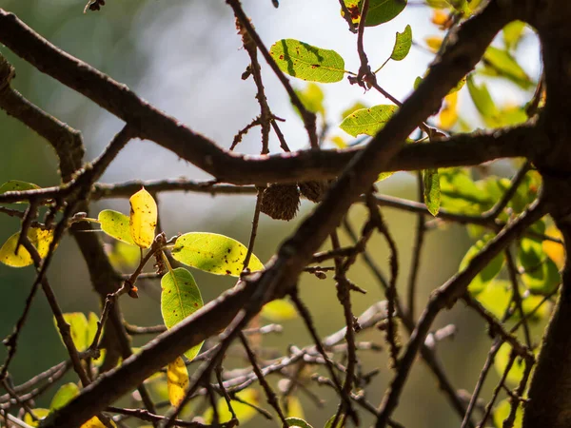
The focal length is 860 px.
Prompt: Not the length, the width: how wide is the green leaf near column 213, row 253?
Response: 1.9 cm.

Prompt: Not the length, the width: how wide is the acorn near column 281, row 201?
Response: 2.0 cm.

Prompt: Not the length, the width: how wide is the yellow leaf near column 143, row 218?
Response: 1.3 cm.

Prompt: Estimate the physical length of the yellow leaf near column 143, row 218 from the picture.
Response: 2.9 cm.

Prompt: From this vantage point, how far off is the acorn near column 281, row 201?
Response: 45.5 cm.

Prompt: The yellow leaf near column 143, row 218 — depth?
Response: 41.6 cm.

